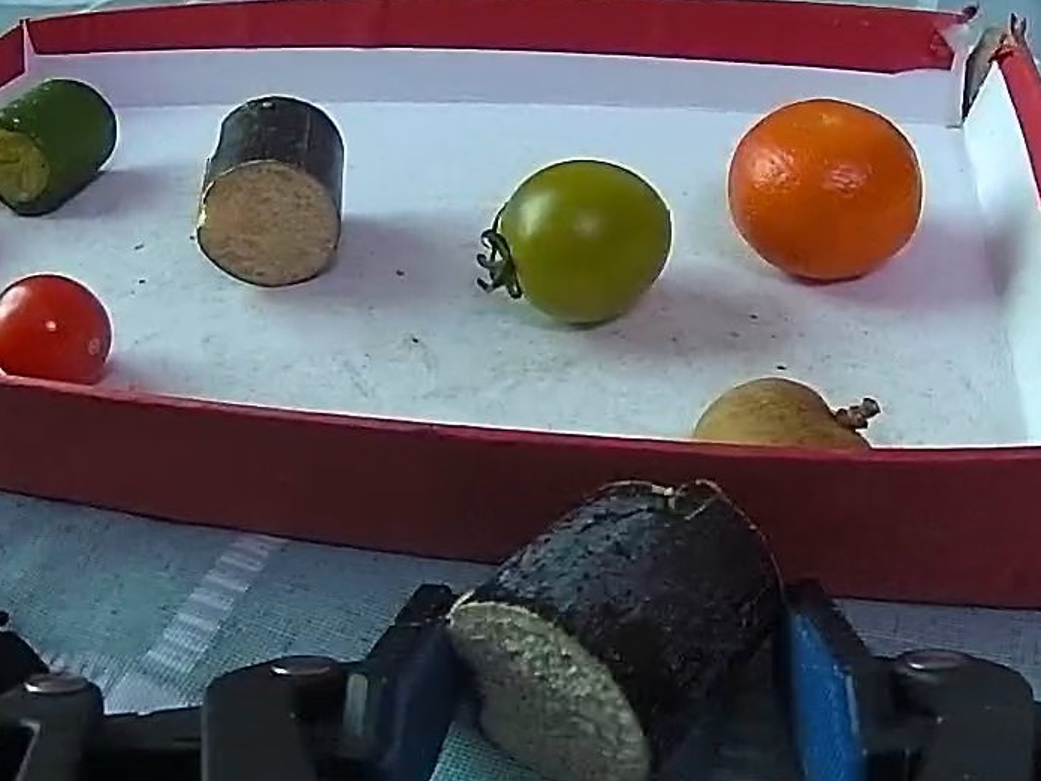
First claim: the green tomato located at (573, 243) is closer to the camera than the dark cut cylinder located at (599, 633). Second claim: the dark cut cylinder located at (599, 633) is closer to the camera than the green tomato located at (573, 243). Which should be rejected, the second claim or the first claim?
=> the first claim
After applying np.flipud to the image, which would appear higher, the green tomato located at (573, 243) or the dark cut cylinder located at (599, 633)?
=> the dark cut cylinder
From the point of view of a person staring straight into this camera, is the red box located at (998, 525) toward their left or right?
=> left
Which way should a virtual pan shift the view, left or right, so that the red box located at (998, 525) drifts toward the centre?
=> right
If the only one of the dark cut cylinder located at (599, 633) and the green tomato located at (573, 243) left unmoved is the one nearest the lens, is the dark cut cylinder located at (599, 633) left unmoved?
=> yes
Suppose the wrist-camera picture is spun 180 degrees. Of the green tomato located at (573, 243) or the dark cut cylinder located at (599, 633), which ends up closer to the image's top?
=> the dark cut cylinder
